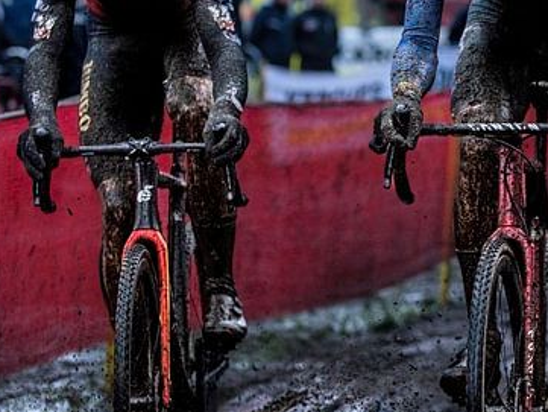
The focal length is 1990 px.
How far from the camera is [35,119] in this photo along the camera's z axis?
615 centimetres

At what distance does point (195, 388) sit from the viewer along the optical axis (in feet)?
22.1

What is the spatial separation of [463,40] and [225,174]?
34.6 inches

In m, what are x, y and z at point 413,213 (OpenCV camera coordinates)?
(0.87, 0.05, 12.36)

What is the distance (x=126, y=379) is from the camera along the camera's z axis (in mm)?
5616

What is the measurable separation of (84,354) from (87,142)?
2474 millimetres

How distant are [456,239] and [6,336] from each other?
2624mm

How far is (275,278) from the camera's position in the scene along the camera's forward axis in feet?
35.4

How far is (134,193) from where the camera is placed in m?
6.46

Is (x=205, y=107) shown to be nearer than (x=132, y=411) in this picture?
No

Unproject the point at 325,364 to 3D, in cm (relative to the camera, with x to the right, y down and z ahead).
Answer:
(24, 73, 926)

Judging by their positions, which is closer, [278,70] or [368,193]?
[368,193]

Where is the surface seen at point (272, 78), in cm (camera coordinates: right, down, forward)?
(-1, -115, 1791)

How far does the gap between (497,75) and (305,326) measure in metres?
4.68

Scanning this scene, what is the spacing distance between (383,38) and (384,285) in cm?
1272

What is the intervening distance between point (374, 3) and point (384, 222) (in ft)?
53.5

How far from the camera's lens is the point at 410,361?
944 centimetres

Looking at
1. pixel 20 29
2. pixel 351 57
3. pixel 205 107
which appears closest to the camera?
pixel 205 107

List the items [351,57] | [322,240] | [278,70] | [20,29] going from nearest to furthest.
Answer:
1. [322,240]
2. [20,29]
3. [278,70]
4. [351,57]

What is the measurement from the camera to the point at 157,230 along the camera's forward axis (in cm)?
605

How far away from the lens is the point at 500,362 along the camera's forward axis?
5719 mm

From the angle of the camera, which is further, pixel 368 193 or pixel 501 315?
pixel 368 193

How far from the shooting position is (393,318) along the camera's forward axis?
36.4 feet
